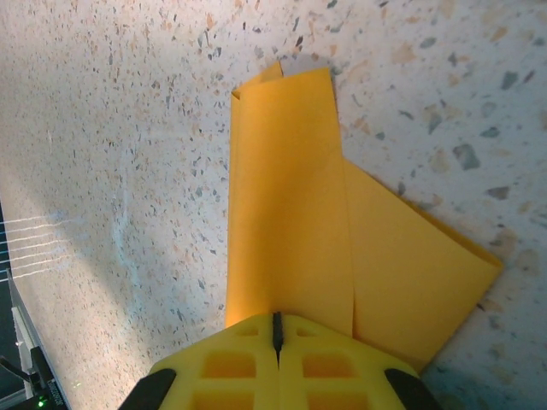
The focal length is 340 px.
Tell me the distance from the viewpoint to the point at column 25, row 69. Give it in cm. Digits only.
26.9
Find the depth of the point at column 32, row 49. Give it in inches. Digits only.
9.6
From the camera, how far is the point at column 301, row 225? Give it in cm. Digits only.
8.2
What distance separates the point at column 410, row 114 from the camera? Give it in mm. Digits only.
62
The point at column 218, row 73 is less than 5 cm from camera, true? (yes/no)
No
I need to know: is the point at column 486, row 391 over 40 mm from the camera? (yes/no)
Yes
